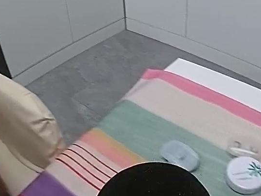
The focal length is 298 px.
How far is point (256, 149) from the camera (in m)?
0.42
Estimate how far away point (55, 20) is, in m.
1.28
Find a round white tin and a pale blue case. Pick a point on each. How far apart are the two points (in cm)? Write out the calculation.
Round white tin: at (246, 175), depth ~ 38.5 cm
Pale blue case: at (179, 154), depth ~ 41.9 cm
Difference in the image plane ~ 9.3 cm
Depth difference = 41.9 - 38.5 = 3.4 cm
Distance = sqrt(difference in the image plane**2 + depth difference**2) = sqrt(9.3**2 + 3.4**2) = 9.9 cm
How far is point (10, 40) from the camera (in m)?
1.15
